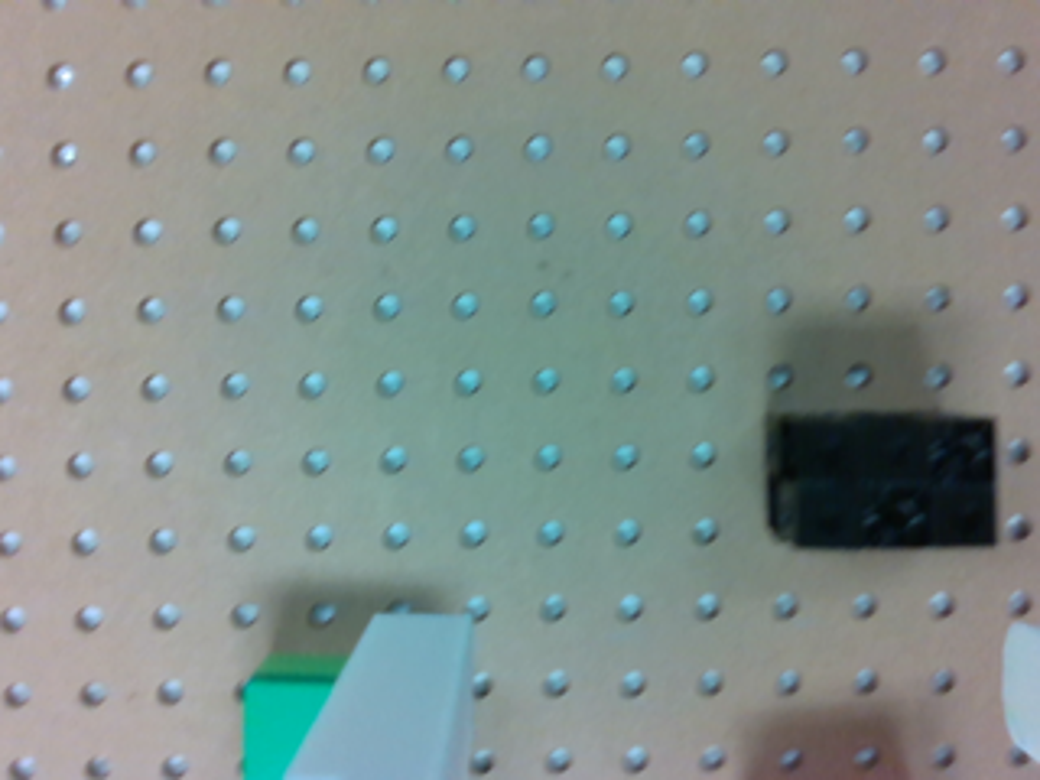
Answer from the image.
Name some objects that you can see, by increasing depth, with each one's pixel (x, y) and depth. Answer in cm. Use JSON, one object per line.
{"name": "black plastic block", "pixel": [853, 479], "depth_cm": 28.8}
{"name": "green block", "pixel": [284, 697], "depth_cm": 29.6}

